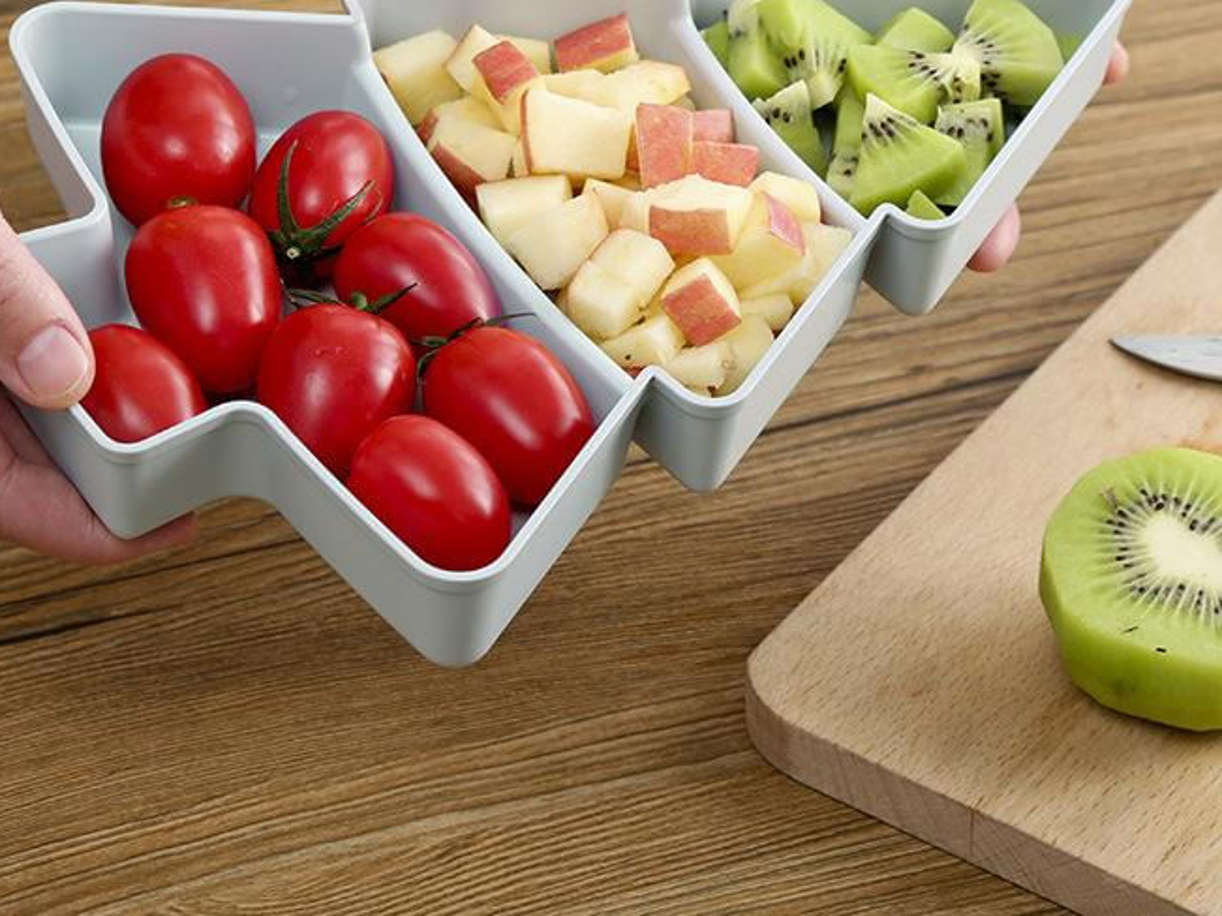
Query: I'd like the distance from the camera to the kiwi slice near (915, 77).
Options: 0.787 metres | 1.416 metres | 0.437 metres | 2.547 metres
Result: 0.787 metres
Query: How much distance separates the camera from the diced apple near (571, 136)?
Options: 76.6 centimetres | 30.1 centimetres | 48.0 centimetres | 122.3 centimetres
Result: 76.6 centimetres
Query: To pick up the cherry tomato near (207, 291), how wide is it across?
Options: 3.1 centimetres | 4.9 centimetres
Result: 3.1 centimetres
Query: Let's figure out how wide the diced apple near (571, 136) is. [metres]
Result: 0.017 metres
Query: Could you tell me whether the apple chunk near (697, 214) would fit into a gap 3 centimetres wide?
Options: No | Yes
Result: Yes
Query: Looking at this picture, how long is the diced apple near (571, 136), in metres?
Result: 0.026 metres
